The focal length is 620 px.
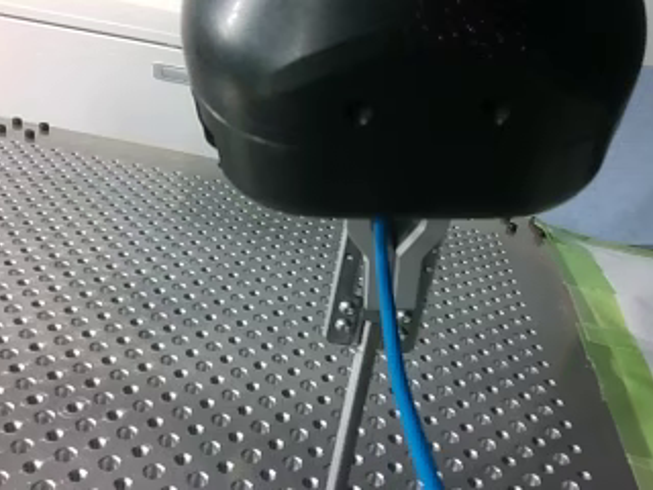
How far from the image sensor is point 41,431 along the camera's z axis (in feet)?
0.95

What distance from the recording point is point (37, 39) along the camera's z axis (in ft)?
3.59

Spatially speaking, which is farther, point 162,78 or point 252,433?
point 162,78

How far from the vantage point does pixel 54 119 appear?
1.15m

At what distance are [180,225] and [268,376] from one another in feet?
0.67

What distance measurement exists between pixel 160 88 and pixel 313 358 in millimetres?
863

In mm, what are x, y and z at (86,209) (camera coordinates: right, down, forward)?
(-195, -29, 515)

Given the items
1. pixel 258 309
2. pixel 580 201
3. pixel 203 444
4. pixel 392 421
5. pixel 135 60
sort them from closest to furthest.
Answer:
pixel 203 444
pixel 392 421
pixel 258 309
pixel 580 201
pixel 135 60

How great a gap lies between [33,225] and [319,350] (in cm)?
24.4

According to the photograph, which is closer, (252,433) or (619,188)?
(252,433)

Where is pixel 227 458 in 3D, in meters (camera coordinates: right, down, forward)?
(-0.047, 0.101, 0.292)

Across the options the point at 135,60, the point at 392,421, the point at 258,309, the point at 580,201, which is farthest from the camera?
the point at 135,60

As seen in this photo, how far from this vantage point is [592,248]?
633 mm

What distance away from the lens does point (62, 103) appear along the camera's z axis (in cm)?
113.8

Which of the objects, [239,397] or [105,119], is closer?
[239,397]

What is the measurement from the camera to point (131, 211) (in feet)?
1.72

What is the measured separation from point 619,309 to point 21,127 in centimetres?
60.9

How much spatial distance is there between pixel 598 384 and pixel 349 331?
0.27 m

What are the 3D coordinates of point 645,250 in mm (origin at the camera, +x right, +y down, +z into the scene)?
(346, 6, 664)

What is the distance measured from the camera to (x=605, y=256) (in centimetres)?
61.5

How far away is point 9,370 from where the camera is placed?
1.067ft

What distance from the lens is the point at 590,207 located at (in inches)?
28.49

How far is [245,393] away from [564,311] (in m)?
0.28
